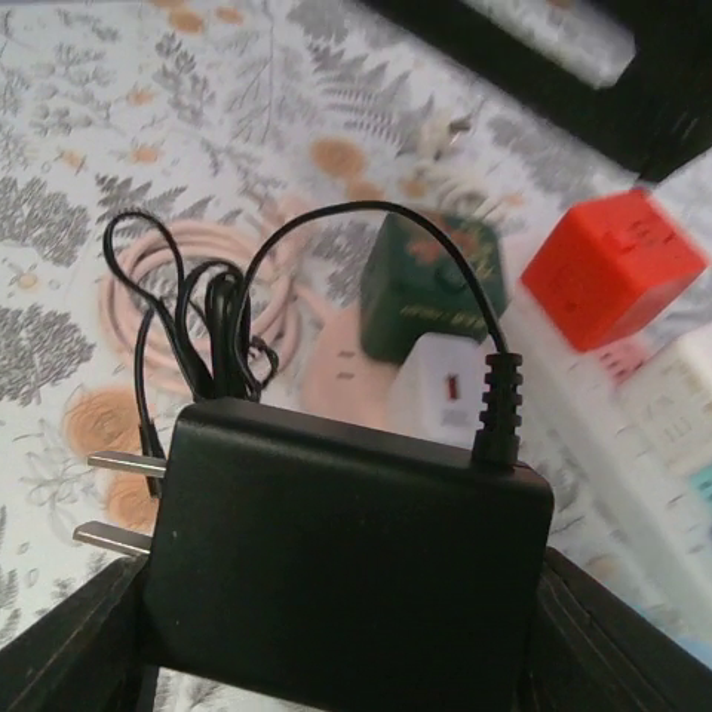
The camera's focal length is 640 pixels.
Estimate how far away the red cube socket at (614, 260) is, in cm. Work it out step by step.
Real size ≈ 7.8 cm
Endpoints: (552, 318), (664, 215)
Apparent size = √((664 - 552)² + (318 - 215)²) = 152 px
Depth = focal length × real size / apparent size = 640 × 7.8 / 152 = 32.8 cm
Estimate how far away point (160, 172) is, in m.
0.400
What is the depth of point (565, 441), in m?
0.349
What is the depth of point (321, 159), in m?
0.441
